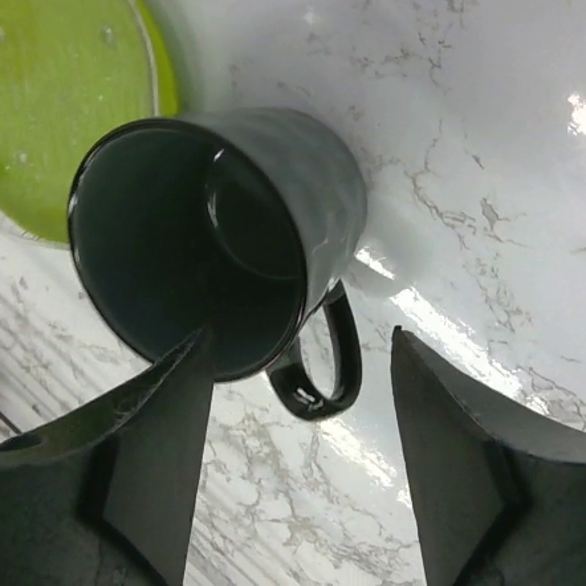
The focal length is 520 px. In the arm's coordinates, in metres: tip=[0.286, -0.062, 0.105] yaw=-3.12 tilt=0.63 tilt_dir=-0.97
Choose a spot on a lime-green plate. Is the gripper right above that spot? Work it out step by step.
Lime-green plate: pixel (39, 72)
Where the gripper would land: (384, 245)
Offset right in the picture: about -0.174 m
Offset up in the picture: about 0.075 m
Picture right, in the arm's axes = (cos(yaw), sin(yaw)) = (cos(-3.12), sin(-3.12)) = (-1.000, -0.022)
Picture up, in the arm's axes = (-sin(yaw), cos(yaw)) = (0.022, -1.000)
Move = offset right * picture right + offset up * picture up = -0.174 * (-1.000, -0.022) + 0.075 * (0.022, -1.000) = (0.176, -0.071) m
Goal = tip + move = (0.286, -0.062) + (0.176, -0.071) = (0.462, -0.133) m
Distance to move = sqrt(0.176^2 + (-0.071)^2) = 0.190 m
Lined up (within 0.02 m)? 0.190 >= 0.02, so no
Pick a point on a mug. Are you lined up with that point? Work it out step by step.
Mug: pixel (219, 222)
Where the gripper would land: (384, 245)
Offset right in the picture: about -0.081 m
Offset up in the picture: about 0.005 m
Picture right, in the arm's axes = (cos(yaw), sin(yaw)) = (cos(-3.12), sin(-3.12)) = (-1.000, -0.022)
Picture up, in the arm's axes = (-sin(yaw), cos(yaw)) = (0.022, -1.000)
Move = offset right * picture right + offset up * picture up = -0.081 * (-1.000, -0.022) + 0.005 * (0.022, -1.000) = (0.081, -0.003) m
Goal = tip + move = (0.286, -0.062) + (0.081, -0.003) = (0.367, -0.065) m
Distance to move = sqrt(0.081^2 + (-0.003)^2) = 0.081 m
Lined up (within 0.02 m)? 0.081 >= 0.02, so no
